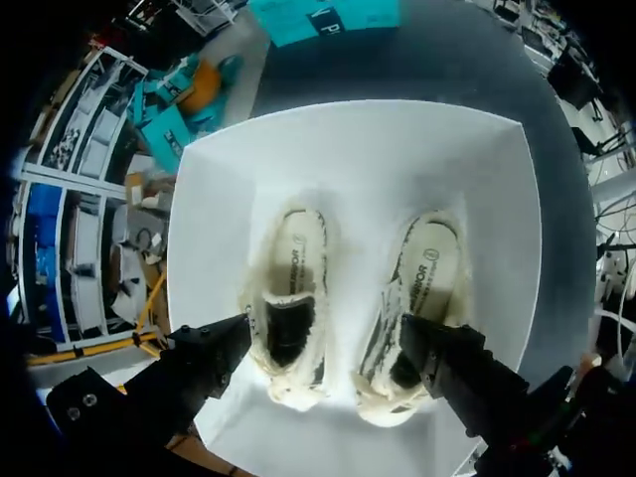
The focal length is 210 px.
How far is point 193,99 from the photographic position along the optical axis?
36.24 inches

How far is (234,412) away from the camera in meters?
0.224

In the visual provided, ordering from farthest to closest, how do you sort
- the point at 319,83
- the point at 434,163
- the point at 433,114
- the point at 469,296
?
the point at 319,83, the point at 434,163, the point at 469,296, the point at 433,114

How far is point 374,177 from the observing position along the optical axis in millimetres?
244

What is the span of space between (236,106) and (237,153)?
1460mm

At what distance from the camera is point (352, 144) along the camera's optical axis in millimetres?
170

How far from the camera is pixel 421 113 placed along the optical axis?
0.111m

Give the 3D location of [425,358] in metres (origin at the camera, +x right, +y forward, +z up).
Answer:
(0.042, 0.071, -0.047)

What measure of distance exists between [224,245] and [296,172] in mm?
126

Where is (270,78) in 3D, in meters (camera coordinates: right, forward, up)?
(-0.105, 0.306, 0.329)

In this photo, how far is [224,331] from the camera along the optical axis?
0.077m

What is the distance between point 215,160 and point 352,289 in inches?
8.66

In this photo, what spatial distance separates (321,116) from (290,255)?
0.159 metres

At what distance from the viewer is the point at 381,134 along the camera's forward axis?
5.83 inches

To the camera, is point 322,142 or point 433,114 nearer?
point 433,114

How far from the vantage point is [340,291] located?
0.251 m

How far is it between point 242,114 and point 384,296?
4.866ft

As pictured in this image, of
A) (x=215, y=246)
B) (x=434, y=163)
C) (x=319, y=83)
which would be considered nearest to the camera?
(x=434, y=163)

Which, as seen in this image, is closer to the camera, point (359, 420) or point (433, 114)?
point (433, 114)

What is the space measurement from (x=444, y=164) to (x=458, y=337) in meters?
0.184

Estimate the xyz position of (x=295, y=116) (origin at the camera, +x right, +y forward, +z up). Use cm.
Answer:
(-2.1, 13.0, 9.2)

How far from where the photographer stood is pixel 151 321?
1.289 m

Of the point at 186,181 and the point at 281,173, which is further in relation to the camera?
the point at 281,173
